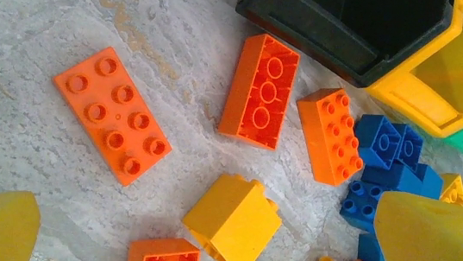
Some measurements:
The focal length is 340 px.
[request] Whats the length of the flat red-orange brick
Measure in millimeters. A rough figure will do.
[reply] ~63 millimetres.
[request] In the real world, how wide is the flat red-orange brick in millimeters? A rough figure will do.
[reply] ~32 millimetres.
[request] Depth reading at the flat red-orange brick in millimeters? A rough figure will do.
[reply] ~166 millimetres.
